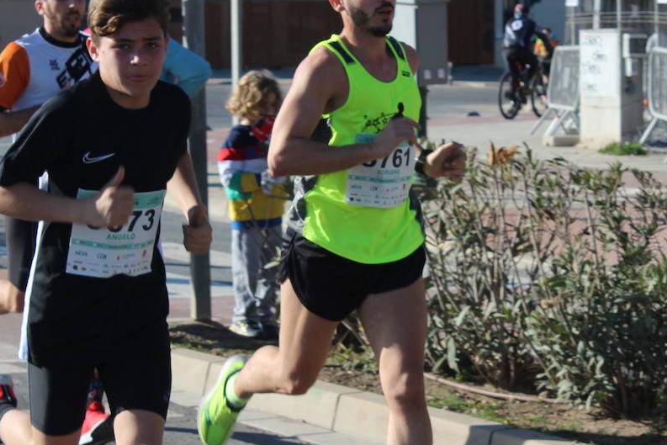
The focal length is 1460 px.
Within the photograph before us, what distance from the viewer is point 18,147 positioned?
164 inches

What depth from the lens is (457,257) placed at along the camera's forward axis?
271 inches

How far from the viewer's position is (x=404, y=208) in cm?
493

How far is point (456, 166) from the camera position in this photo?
486cm

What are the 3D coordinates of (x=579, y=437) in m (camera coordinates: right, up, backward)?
(1.02, -0.89, -6.00)

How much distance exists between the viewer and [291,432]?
675 cm

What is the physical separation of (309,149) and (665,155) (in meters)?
15.6

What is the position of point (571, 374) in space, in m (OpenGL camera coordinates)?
(1.03, -0.66, -6.31)

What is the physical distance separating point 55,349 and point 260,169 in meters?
4.05

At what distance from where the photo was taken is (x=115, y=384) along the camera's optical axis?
4.16 m

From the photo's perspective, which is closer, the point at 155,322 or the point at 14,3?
the point at 155,322

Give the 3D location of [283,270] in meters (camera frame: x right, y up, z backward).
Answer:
(-0.17, -0.17, -5.05)

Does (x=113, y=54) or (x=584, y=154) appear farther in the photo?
(x=584, y=154)

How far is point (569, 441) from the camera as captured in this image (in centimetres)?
590

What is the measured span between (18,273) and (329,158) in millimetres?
1608

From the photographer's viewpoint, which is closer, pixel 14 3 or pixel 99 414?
pixel 99 414

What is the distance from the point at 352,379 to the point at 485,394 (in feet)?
2.62

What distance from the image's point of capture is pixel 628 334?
5947mm

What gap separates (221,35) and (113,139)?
2090 inches

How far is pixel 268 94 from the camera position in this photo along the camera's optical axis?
26.5ft

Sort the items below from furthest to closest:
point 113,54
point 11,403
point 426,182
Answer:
point 426,182
point 11,403
point 113,54

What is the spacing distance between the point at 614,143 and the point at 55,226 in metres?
16.2

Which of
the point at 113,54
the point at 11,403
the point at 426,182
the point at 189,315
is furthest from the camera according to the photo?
the point at 189,315
